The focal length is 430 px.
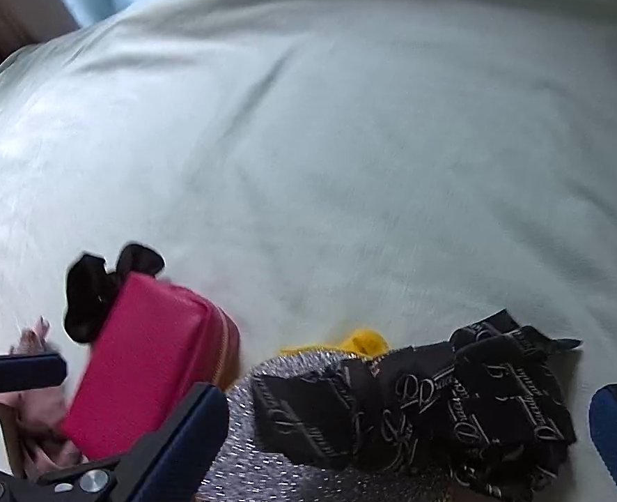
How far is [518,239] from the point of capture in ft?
0.606

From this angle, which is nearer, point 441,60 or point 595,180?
point 595,180

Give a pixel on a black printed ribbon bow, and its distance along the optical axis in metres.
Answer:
(448, 405), 0.123 metres

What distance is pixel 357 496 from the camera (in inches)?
5.41

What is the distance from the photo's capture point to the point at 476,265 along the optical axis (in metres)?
0.185

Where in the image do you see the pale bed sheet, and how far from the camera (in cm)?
[441,126], 24.2 cm

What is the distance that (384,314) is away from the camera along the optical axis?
0.189m

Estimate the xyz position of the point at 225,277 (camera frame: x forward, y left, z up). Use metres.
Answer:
(0.235, 0.046, -0.014)

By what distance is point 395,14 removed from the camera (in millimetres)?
332

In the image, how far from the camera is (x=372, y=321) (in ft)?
0.622

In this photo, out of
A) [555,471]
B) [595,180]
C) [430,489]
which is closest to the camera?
[555,471]

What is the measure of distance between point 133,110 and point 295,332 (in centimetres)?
33.4

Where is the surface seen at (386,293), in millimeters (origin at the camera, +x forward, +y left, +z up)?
(195, -36, -19)

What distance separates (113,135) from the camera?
15.57 inches

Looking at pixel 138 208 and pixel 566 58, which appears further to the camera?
pixel 138 208

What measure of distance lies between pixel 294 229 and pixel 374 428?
132 mm

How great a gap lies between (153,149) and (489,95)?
0.875ft

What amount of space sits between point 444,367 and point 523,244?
0.288 ft

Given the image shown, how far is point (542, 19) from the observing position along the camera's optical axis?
269 mm
